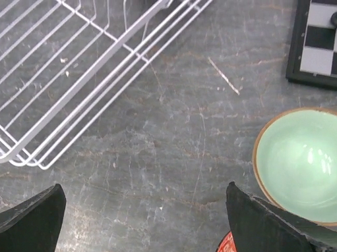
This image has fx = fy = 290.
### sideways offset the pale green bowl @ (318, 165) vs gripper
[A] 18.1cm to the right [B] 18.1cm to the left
[A]

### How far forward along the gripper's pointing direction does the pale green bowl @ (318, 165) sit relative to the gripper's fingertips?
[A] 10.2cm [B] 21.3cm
[A]

